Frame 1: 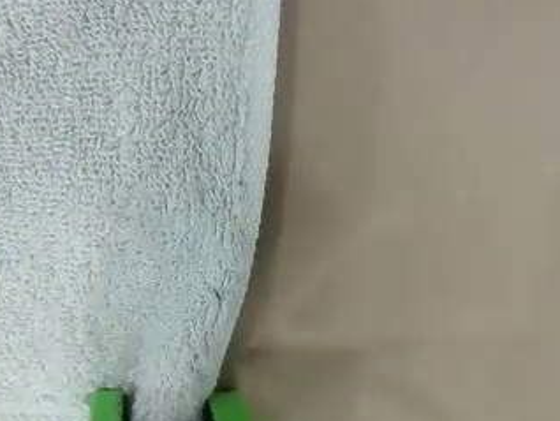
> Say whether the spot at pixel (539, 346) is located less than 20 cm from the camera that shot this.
yes
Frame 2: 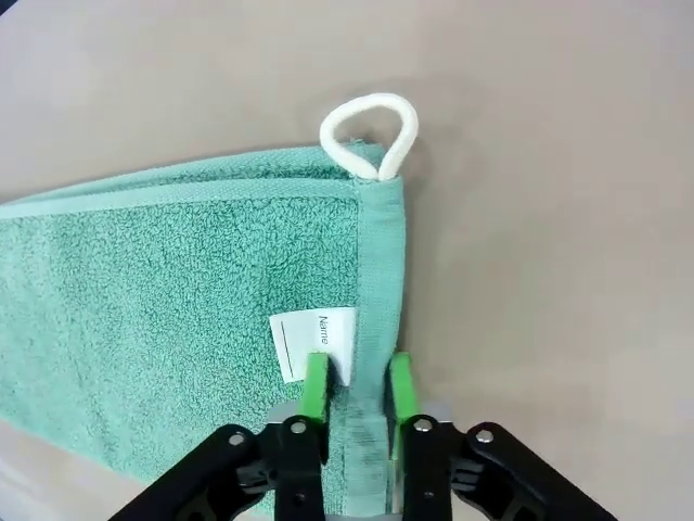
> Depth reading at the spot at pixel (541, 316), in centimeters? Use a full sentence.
The z-distance from the camera to the spot at pixel (541, 316) is 14.0 cm.
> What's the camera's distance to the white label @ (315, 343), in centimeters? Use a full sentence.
The white label @ (315, 343) lies at roughly 14.0 cm from the camera.
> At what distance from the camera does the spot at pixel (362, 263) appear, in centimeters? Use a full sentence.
The spot at pixel (362, 263) lies at roughly 13.1 cm from the camera.
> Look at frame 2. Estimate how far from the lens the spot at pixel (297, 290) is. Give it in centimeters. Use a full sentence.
Looking through the camera, the spot at pixel (297, 290) is about 13.9 cm away.
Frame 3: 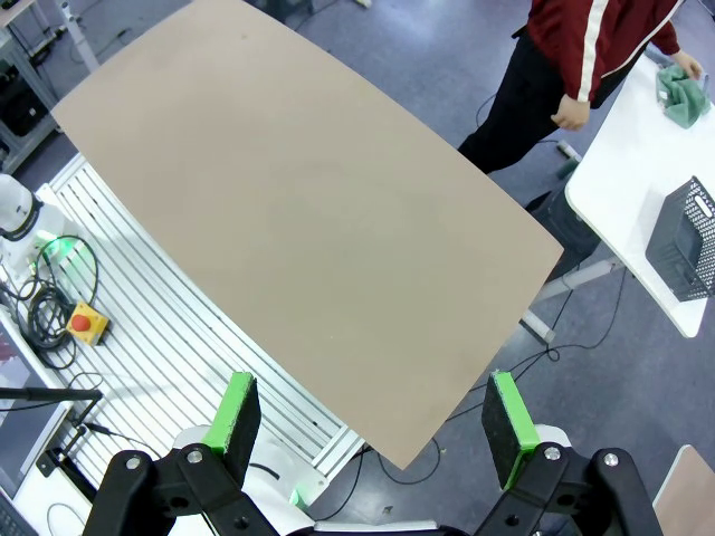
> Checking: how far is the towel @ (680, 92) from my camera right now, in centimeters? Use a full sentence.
Relative to the camera, the towel @ (680, 92) sits at a depth of 102.6 cm.
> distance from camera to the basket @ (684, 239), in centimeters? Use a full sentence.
The estimated depth of the basket @ (684, 239) from the camera is 93.6 cm.
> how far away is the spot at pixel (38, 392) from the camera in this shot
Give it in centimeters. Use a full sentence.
The spot at pixel (38, 392) sits 49.1 cm from the camera.
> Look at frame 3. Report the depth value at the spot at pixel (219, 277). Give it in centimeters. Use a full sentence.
The spot at pixel (219, 277) lies at roughly 73.7 cm from the camera.
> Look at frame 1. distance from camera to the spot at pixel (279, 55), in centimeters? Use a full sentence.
The range from the camera to the spot at pixel (279, 55) is 12.6 cm.
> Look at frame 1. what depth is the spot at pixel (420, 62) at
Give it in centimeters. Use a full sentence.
The distance from the camera to the spot at pixel (420, 62) comes out to 12.8 cm.
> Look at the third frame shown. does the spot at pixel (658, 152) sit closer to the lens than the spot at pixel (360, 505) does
yes
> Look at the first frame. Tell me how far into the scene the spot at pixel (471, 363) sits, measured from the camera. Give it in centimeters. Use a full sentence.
The range from the camera to the spot at pixel (471, 363) is 14.9 cm.
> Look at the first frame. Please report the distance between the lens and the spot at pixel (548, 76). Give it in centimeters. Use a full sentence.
The spot at pixel (548, 76) sits 12.9 cm from the camera.
